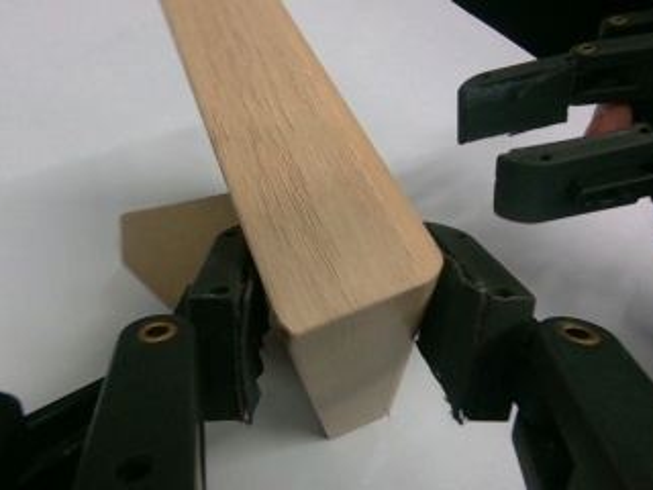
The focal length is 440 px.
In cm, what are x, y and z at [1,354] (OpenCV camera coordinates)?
(-11.6, 3.9, 15.0)

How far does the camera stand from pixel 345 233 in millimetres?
80

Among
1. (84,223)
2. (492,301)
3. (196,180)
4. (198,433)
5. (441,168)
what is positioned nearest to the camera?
(198,433)

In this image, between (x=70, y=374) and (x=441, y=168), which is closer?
(x=70, y=374)

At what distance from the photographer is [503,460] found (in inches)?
7.38

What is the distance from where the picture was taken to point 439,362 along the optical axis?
9.0 cm

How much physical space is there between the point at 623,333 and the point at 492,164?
13.5 cm

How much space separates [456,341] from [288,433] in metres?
0.106

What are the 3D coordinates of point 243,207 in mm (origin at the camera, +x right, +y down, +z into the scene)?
(-15, -7, 82)

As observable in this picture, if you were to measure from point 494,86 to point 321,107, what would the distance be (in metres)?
0.086

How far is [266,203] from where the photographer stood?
8.3 cm

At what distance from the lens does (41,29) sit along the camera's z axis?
263 millimetres

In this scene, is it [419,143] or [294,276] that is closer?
[294,276]

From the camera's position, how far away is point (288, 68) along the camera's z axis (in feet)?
0.330

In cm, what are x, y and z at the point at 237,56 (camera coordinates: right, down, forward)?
(-2.1, -4.5, 10.3)

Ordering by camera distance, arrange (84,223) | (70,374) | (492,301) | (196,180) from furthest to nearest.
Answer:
(196,180) > (84,223) > (70,374) > (492,301)

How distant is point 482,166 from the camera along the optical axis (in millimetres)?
318

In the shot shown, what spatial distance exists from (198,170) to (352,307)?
0.181 metres

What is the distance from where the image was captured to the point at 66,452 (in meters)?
0.062

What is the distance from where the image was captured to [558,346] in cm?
7.0

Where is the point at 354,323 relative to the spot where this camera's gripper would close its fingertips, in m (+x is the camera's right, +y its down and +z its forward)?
(0.002, 0.006, -0.036)

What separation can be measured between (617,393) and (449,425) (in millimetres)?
141

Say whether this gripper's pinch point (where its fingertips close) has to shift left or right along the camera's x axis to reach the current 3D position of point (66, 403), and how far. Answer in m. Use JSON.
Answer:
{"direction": "left", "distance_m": 0.043}

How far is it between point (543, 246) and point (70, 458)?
0.926ft

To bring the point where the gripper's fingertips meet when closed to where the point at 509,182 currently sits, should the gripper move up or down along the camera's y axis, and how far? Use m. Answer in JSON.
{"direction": "up", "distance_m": 0.026}

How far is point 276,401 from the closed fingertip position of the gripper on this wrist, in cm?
8.2

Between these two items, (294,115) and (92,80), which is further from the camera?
(92,80)
